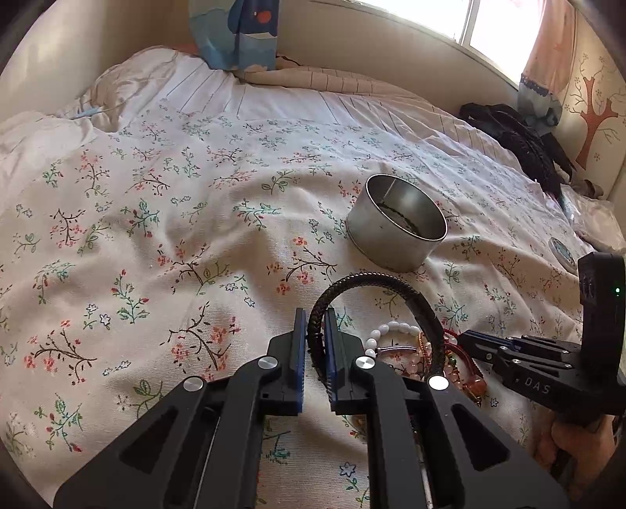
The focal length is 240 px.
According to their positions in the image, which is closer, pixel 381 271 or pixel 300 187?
pixel 381 271

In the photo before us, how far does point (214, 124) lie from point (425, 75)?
1009 mm

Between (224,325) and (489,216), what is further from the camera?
(489,216)

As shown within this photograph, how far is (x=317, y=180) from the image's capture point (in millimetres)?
267

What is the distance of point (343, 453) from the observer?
94mm

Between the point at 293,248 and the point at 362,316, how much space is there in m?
0.08

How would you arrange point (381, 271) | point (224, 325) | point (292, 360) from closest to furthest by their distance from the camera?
point (292, 360), point (224, 325), point (381, 271)

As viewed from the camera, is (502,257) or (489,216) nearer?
(502,257)

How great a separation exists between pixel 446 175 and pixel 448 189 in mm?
88

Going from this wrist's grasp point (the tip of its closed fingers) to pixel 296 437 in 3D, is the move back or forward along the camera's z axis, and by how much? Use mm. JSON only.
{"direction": "back", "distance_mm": 37}

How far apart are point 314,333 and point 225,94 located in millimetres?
659

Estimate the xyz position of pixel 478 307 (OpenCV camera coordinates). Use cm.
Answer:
(17.5, 5.5, 20.5)

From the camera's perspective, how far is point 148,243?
186 millimetres

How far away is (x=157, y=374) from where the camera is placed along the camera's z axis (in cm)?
10.5

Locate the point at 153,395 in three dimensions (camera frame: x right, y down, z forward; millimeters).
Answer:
(-90, 80, 98)

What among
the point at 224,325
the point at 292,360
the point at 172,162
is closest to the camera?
the point at 292,360

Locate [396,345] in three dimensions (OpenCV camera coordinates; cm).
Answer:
(6.5, 6.9, 16.8)

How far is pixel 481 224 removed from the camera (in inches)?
11.15

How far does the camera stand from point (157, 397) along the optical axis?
0.10 meters

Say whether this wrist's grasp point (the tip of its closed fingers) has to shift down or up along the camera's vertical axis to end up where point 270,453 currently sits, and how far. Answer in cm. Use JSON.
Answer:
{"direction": "down", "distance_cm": 5.8}

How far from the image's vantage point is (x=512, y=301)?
20.8 cm

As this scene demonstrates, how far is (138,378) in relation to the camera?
0.321ft

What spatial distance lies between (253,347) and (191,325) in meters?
0.04

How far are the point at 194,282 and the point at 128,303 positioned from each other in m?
0.06

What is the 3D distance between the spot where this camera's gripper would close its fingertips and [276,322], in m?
0.04

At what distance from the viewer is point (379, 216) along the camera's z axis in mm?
198

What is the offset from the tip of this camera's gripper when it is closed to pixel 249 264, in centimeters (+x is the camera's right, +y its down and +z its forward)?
(-4.8, -2.7, 5.6)
